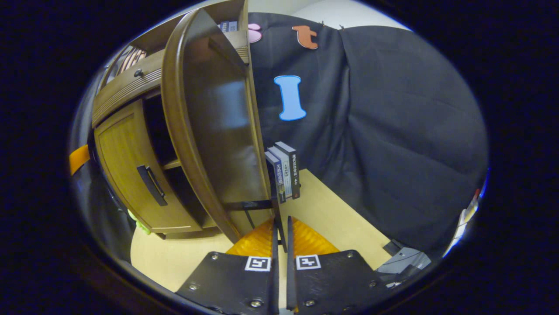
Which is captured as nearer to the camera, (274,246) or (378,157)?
(274,246)

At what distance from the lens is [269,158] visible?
0.611 meters

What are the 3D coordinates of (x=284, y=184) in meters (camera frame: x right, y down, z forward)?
(0.020, 0.123, 0.620)

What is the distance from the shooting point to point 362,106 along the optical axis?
2.440 ft

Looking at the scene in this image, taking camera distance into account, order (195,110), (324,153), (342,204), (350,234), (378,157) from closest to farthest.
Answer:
(195,110), (350,234), (342,204), (378,157), (324,153)

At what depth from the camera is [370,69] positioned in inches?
21.96

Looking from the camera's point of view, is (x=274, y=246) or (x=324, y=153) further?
(x=324, y=153)

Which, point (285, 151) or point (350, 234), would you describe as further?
point (285, 151)

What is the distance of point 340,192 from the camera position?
1.162 metres

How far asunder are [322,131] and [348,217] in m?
0.630

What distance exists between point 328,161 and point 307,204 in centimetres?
52.2

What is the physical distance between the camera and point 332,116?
85.7 cm

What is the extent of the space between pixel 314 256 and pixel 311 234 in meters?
0.033

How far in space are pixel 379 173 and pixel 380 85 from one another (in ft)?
2.072

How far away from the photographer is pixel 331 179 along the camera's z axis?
1.108 m

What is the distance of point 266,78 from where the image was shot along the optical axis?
64.1cm

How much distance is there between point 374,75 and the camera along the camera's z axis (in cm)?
55.0

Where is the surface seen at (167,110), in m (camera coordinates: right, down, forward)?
(-0.059, -0.030, 0.051)

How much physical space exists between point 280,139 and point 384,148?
64.9cm

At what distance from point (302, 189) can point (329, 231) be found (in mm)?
324

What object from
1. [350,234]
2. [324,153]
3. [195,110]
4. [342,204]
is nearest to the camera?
[195,110]

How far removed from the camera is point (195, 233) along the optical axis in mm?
427

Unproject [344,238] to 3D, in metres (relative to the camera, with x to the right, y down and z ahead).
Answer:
(0.232, 0.316, 0.392)
